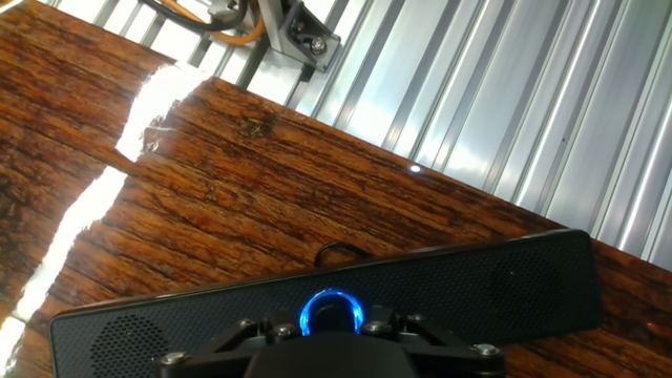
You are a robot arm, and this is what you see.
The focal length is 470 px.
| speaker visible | Yes. |
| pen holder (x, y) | Can't see any pen holder. |
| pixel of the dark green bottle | No dark green bottle visible. |
